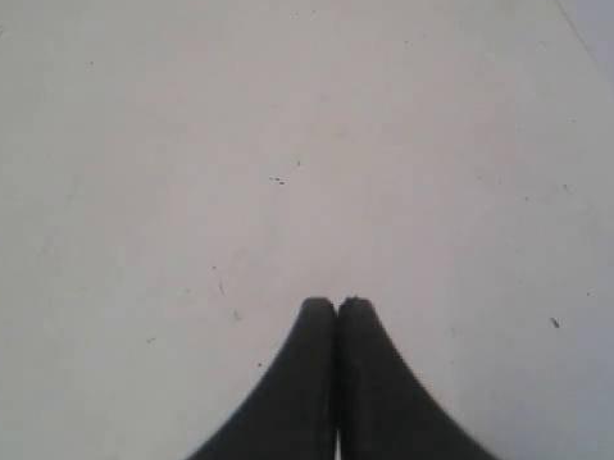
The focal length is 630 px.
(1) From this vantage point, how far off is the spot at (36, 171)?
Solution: It's roughly 34.6 cm from the lens.
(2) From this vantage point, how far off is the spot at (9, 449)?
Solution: It's roughly 25.5 cm from the lens.
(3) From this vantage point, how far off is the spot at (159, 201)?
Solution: It's roughly 32.3 cm from the lens.
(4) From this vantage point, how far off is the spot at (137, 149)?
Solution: It's roughly 34.9 cm from the lens.
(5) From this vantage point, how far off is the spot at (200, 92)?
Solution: It's roughly 37.7 cm from the lens.
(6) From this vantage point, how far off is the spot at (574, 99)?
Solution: It's roughly 34.3 cm from the lens.
